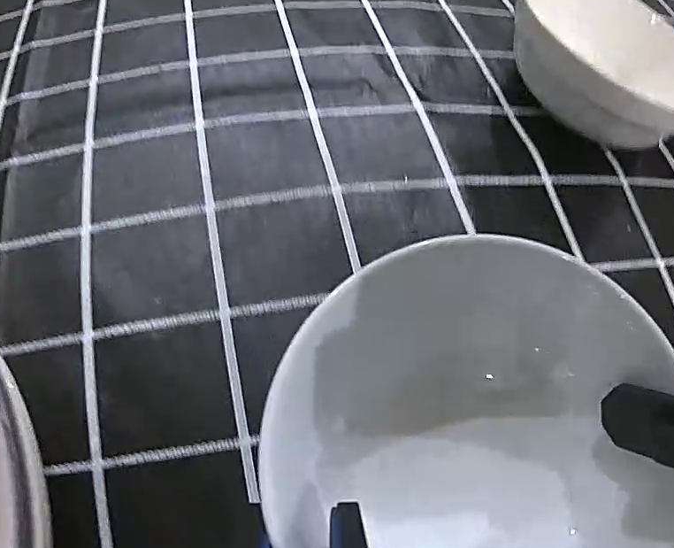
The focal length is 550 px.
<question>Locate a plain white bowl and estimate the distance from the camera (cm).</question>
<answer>(477,451), 14.8 cm</answer>
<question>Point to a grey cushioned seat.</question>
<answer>No grey cushioned seat in view, so I can't say.</answer>
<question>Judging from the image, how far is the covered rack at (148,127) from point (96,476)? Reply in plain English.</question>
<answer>I don't see any covered rack in this image.</answer>
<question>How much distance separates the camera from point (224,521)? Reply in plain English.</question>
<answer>The camera's distance to point (224,521) comes out to 15.4 cm.</answer>
